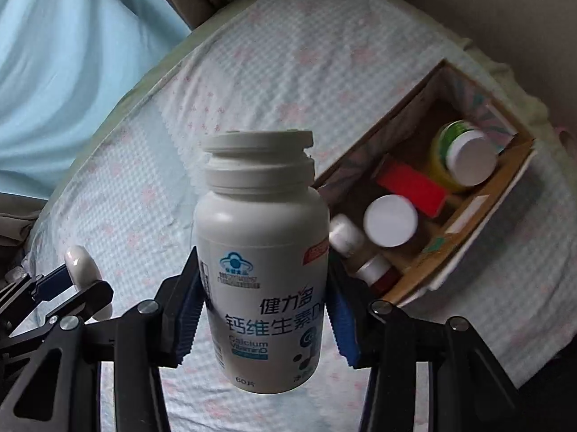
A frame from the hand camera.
How wide is the white supplement bottle from the gripper's point of view?
(A) 0.042 metres (B) 0.019 metres (C) 0.063 metres (D) 0.028 metres

A

Find the distance between the white round lid at (391, 220) and the red block at (414, 189).
(A) 0.128 metres (B) 0.052 metres (C) 0.081 metres

B

Using depth, how far is the green-and-white cap at (463, 153) from the white supplement bottle at (262, 264)?
(A) 0.304 metres (B) 0.441 metres

A

distance from camera to the cardboard box?
(A) 0.087 metres (B) 0.225 metres (C) 0.140 metres (D) 0.054 metres

B

